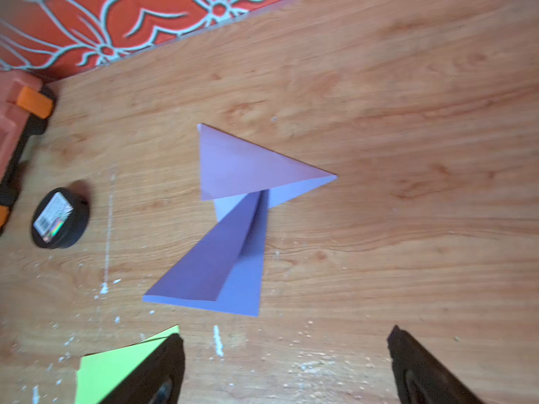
- How far forward must the end effector still travel before its fingertips come level with the light purple paper located at x=234, y=166? A rough figure will do.
- About 8 in.
- Is the light purple paper located at x=234, y=166 on the gripper's line, within 1 in?
- No.
